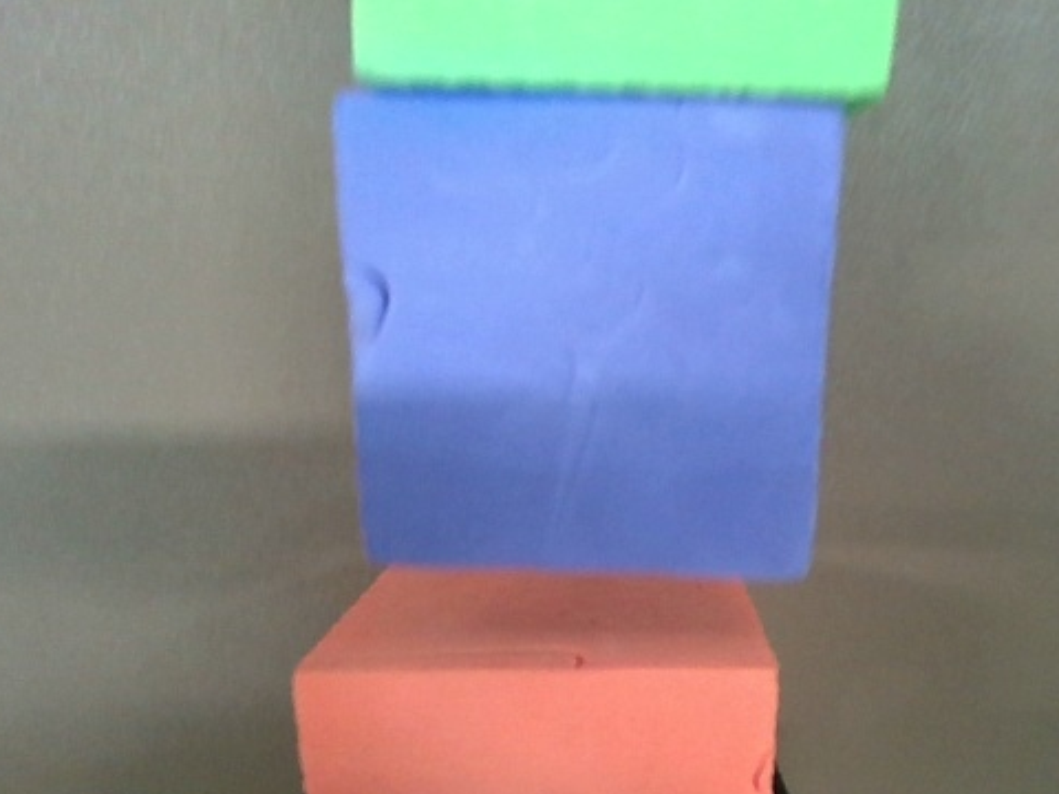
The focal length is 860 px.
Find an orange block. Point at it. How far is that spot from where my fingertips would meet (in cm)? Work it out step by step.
Where the fingertips would meet: pixel (560, 789), depth ≈ 16.4 cm
Orange block: pixel (535, 753), depth ≈ 10.8 cm
Ahead = object depth - fingertip depth = 10.8 - 16.4 = -5.6 cm
Right of the fingertips ≈ 0.0 cm
Down from the fingertips ≈ -2.6 cm
Distance = √(ahead² + right² + down²) = √((-5.6)² + 0.0² + (-2.6)²) = 6.2 cm
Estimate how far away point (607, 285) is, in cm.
10.3
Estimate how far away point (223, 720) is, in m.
0.177
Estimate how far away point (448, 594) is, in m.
0.129
